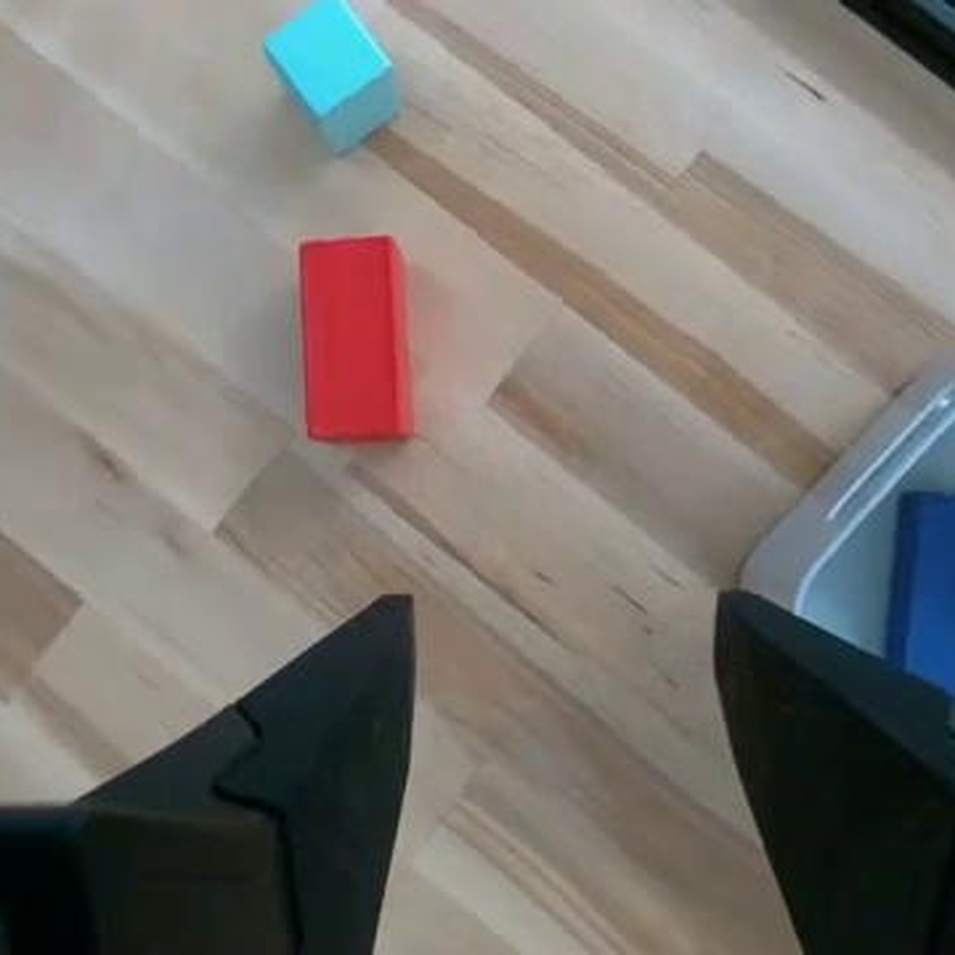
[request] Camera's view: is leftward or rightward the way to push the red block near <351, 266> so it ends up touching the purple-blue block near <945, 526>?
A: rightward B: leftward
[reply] A: rightward
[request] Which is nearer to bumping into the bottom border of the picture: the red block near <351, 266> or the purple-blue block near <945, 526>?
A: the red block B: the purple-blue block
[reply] B: the purple-blue block
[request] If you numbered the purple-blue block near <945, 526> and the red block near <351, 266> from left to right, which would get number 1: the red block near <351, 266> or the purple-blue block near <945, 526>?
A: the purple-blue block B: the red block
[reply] B: the red block
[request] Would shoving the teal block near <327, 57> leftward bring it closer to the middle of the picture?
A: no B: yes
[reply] A: no
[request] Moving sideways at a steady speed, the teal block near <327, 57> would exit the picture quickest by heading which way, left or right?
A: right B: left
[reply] B: left
